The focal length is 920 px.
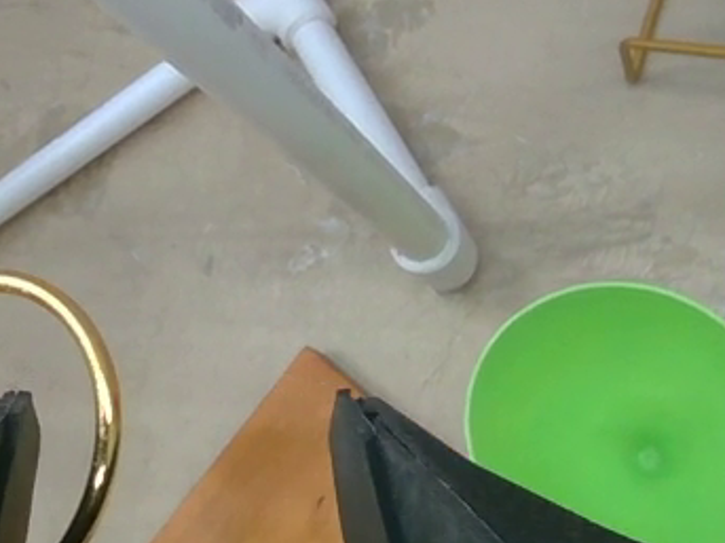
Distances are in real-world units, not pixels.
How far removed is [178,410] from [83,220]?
0.482ft

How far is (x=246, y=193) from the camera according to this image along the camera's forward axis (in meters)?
0.532

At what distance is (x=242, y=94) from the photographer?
0.268m

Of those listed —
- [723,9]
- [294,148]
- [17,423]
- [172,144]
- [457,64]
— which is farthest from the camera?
[172,144]

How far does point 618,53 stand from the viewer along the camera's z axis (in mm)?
478

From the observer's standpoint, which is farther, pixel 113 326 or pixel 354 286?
pixel 113 326

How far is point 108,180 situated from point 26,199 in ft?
0.184

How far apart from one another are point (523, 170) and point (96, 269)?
0.858 feet

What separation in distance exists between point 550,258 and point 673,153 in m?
0.074

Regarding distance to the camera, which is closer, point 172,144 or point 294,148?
point 294,148

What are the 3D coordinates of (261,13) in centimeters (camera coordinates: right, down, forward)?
(-6.0, -15.0, 52.7)

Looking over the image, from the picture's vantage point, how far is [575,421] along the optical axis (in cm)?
34.0

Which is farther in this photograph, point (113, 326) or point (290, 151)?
point (113, 326)

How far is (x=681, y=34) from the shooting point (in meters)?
0.470

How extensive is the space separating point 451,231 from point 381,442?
0.318 meters

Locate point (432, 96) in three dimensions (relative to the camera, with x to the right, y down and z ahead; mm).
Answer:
(36, -95, 507)

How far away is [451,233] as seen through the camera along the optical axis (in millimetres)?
431

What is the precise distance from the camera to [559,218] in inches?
18.34

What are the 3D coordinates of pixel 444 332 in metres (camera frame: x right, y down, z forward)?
(0.038, 0.030, 0.471)

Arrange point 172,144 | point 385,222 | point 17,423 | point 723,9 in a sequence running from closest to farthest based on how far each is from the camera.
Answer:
point 17,423 < point 385,222 < point 723,9 < point 172,144

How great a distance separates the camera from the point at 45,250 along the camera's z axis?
57.5 cm

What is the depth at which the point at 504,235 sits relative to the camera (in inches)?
18.63

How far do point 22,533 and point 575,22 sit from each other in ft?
1.405
